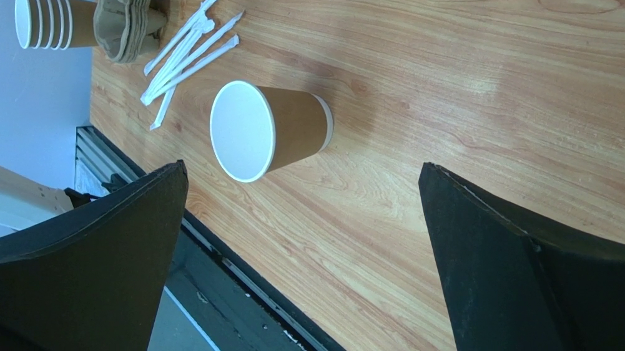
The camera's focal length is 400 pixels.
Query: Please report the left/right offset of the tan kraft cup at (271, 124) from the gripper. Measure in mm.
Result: 25mm left
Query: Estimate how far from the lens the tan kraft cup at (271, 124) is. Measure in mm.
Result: 320mm
